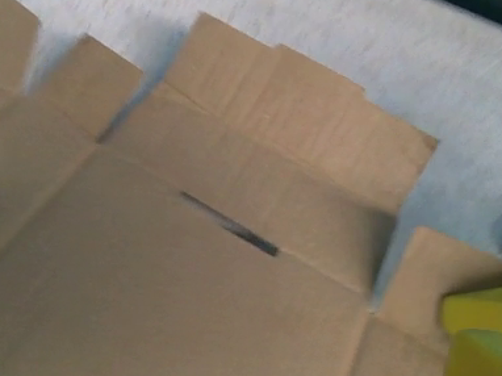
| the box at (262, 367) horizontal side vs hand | right |
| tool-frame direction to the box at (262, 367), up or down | down |
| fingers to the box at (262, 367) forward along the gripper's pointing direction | 0.10 metres |
